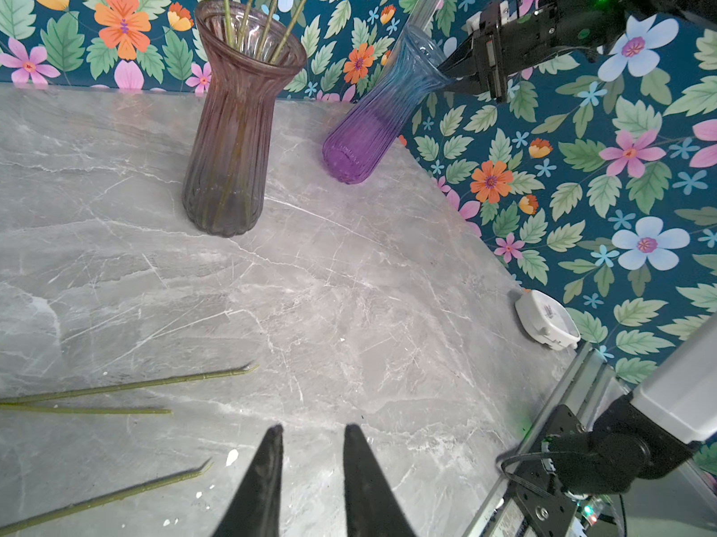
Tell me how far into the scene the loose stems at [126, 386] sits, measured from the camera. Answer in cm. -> 24.9
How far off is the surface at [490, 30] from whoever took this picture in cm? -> 40.4
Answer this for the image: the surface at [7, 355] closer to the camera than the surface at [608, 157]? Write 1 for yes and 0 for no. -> 1
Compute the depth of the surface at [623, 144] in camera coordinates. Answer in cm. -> 58.8
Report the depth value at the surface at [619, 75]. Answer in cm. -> 56.8
